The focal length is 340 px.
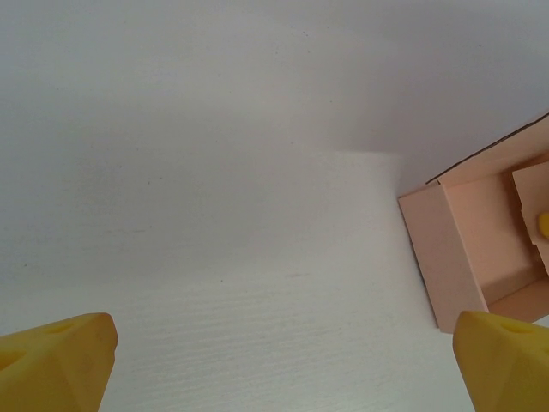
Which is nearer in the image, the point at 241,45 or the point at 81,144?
the point at 81,144

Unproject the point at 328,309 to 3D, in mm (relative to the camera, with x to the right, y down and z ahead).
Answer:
(36, 64, 209)

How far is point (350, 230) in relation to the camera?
8.95 inches

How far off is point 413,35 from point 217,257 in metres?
0.262

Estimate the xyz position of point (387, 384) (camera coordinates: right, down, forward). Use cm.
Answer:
(7.4, 11.4, 21.4)

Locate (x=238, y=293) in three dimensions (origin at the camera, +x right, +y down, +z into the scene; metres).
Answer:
(-0.019, 0.050, 0.190)

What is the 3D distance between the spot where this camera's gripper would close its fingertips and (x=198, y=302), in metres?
0.098

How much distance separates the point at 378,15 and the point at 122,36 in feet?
0.689

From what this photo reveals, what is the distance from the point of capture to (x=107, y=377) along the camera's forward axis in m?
0.092

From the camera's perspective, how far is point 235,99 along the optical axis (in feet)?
0.704

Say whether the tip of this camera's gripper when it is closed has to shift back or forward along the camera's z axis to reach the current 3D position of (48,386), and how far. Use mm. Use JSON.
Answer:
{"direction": "back", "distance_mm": 24}

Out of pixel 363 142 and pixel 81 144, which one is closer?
pixel 81 144

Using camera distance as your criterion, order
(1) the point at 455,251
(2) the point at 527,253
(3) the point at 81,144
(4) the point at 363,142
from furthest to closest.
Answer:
(2) the point at 527,253
(4) the point at 363,142
(1) the point at 455,251
(3) the point at 81,144

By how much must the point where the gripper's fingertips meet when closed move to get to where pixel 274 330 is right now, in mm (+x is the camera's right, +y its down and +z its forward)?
(-1, 37, 100)

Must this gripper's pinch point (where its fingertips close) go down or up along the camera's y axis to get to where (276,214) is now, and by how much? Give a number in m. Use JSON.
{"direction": "up", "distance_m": 0.030}

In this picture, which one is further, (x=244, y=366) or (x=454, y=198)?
(x=454, y=198)

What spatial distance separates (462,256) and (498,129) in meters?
0.177

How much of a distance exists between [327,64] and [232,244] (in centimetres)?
15.3

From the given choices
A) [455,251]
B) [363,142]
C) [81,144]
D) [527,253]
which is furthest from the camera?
[527,253]

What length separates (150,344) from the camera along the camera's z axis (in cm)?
16.7

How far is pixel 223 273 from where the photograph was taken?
18.9 cm

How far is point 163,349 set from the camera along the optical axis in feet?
0.555

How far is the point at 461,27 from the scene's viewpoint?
1.079 ft

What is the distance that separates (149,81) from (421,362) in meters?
0.252

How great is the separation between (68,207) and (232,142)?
0.096m

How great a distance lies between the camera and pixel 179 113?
19.8cm

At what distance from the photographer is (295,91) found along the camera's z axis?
0.234 meters
